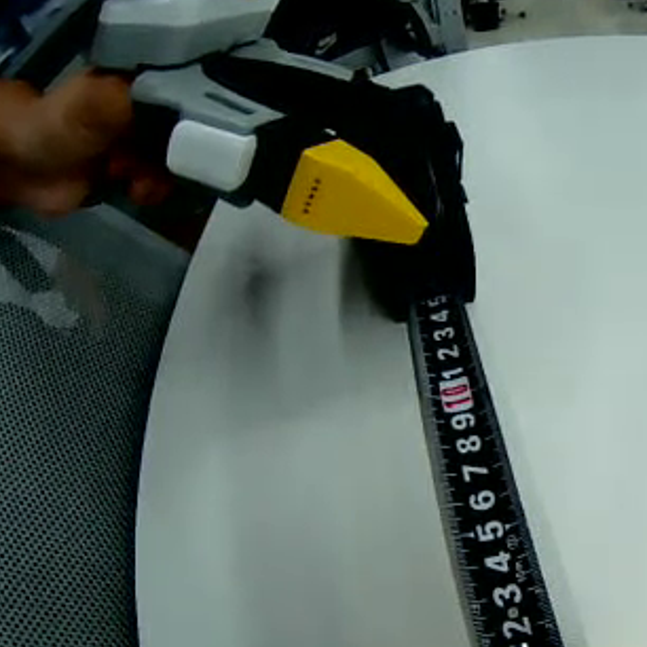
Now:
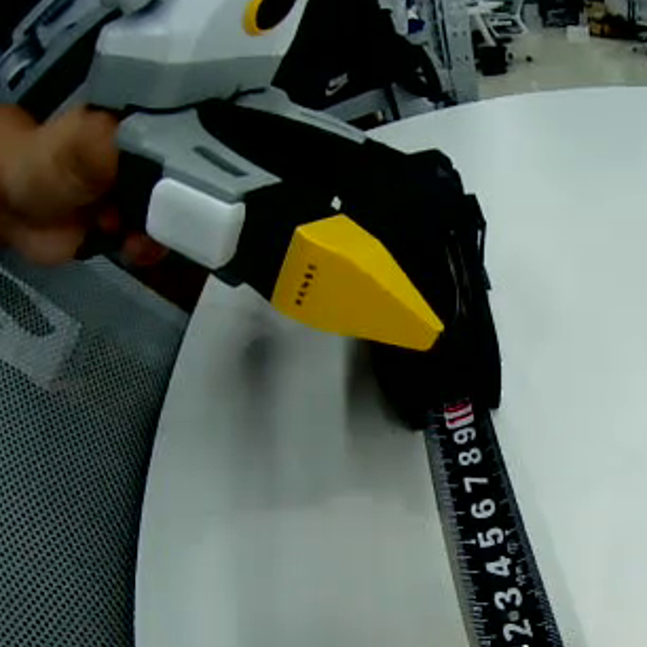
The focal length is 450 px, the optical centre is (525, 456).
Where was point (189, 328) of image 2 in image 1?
[190, 267]
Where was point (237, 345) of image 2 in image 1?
[238, 276]
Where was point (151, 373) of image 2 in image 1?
[153, 311]
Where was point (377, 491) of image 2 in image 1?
[367, 389]
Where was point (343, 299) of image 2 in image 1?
[343, 206]
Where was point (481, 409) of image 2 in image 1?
[459, 313]
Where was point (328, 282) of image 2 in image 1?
[331, 192]
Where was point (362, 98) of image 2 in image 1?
[352, 55]
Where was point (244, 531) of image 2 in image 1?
[242, 436]
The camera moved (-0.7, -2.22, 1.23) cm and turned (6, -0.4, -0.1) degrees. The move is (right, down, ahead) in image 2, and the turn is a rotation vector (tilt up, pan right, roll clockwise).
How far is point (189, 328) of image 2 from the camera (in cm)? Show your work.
Match in image 1: (190, 267)
Lens distortion: too large to triangulate
Depth ≈ 23.2 cm
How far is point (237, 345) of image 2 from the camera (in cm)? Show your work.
Match in image 1: (238, 276)
Lens distortion: too large to triangulate
Depth ≈ 21.4 cm
